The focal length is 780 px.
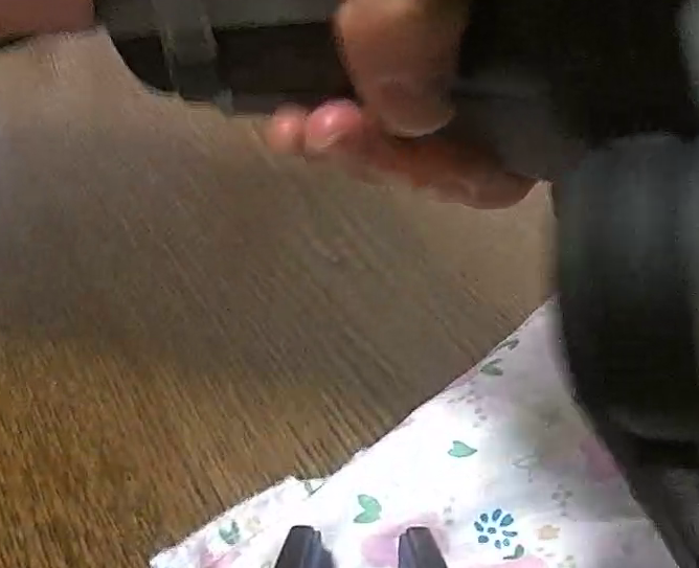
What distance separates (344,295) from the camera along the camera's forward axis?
0.266 meters

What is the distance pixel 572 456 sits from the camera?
0.564ft

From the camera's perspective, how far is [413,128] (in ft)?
0.436

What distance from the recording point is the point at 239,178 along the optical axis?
0.316m

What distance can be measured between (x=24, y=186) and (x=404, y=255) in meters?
0.148

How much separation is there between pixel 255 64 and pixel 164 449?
0.101 metres

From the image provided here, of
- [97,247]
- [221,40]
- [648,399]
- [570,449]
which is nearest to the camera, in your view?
[648,399]

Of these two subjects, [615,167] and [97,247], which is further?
[97,247]

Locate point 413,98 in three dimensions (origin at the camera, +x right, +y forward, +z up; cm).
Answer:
(1.0, 12.6, 3.1)

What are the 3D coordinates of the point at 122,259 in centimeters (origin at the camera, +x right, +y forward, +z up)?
(-7.6, 25.6, 0.9)

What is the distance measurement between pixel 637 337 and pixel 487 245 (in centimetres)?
22.6

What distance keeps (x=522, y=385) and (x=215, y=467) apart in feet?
0.268

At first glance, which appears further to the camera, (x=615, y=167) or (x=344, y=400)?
(x=344, y=400)

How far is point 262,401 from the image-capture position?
21.7cm

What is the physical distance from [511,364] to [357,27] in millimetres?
112

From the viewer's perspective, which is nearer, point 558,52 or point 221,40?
point 558,52

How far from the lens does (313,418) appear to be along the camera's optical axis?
0.709 ft

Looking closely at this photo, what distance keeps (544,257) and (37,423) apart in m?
0.211

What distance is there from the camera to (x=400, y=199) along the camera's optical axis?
330 millimetres

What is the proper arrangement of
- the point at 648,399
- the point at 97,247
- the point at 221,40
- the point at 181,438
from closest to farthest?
1. the point at 648,399
2. the point at 221,40
3. the point at 181,438
4. the point at 97,247

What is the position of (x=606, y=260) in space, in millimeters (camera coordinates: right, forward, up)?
(31, 93, 3)

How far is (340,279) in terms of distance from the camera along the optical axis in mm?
273

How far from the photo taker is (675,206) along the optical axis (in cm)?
8.9
